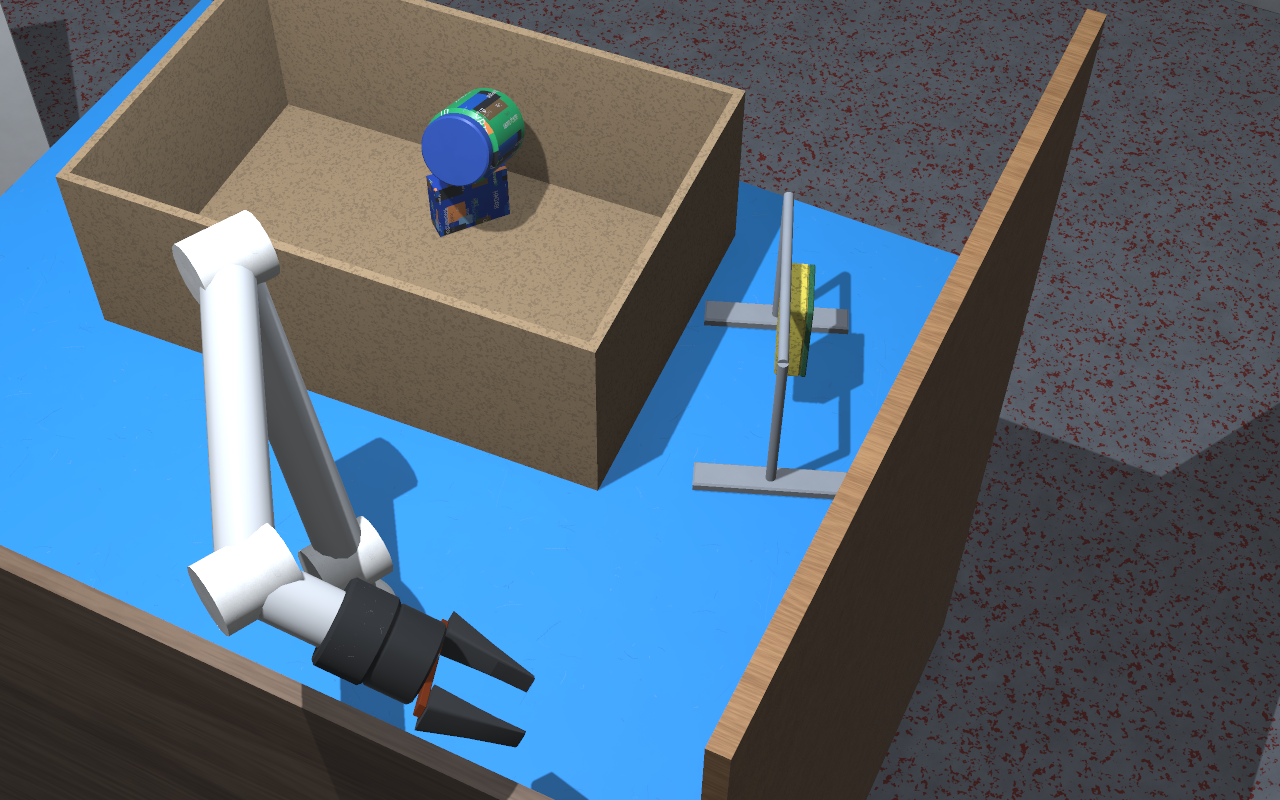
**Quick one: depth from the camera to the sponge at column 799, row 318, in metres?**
The sponge at column 799, row 318 sits about 1.77 m away.

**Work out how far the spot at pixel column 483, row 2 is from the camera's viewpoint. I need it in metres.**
That's 3.51 m.

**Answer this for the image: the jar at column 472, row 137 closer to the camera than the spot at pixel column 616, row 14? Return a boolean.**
True

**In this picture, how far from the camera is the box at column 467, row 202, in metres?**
2.03 m, roughly.

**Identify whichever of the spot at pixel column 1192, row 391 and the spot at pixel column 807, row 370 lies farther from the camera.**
That's the spot at pixel column 1192, row 391.

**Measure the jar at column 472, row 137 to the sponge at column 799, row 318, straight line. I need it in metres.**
Roughly 0.42 m in a straight line.

